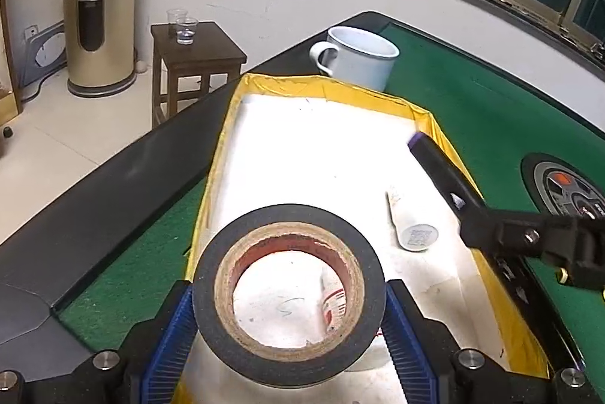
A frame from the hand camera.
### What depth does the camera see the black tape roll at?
approximately 11.8 cm

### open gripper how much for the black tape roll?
approximately 5.8 cm

